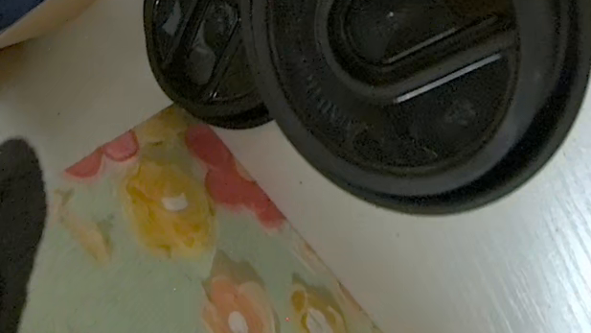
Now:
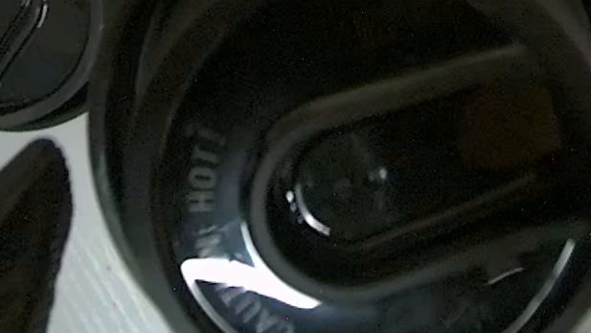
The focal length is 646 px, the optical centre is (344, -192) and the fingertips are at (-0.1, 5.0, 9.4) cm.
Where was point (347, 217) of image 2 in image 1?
[377, 44]
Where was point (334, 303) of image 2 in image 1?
[374, 101]
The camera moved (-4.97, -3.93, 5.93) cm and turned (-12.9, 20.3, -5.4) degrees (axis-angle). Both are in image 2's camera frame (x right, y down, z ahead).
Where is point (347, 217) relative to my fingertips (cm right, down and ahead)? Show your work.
Match in image 1: (377, 44)
Lens distortion: small
With the camera's turn undone = (377, 44) rotated by (12.9, -20.3, 5.4) degrees = (130, -113)
Parallax in y = -113 - 217 = -330 px
Pixels from centre = -113 - (-192) = 79 px
Depth = (focal length * move down - pixels from centre * move ahead) / parallax = (646 * (-3.93) - 79 * 5.93) / (-330) = (-2538.78 - 468.47) / (-330) = -3007.25 / (-330) = 9.1 cm
Right of the camera ≈ 0.0 cm
Down from the camera ≈ 5.4 cm
From the fingertips = (right, down, depth) - fingertips = (0.0, 5.4, 9.1) - (-0.1, 5.0, 9.4) = (0.1, 0.4, -0.3) cm
Between the fingers? yes
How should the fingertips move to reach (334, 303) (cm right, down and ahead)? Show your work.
Match in image 1: (374, 101)
Lens distortion: small
With the camera's turn undone = (374, 101) rotated by (12.9, -20.3, 5.4) degrees = (123, -60)
Parallax in y = -60 - 303 = -363 px
Pixels from centre = -60 - (-192) = 132 px
Depth = (focal length * move down - pixels from centre * move ahead) / parallax = (646 * (-3.93) - 132 * 5.93) / (-363) = (-2538.78 - 782.76) / (-363) = -3321.54 / (-363) = 9.2 cm
Right of the camera ≈ -0.2 cm
Down from the camera ≈ 6.6 cm
From the fingertips = (right, down, depth) - fingertips = (-0.2, 6.6, 9.2) - (-0.1, 5.0, 9.4) = (-0.1, 1.6, -0.2) cm
Between the fingers? maybe
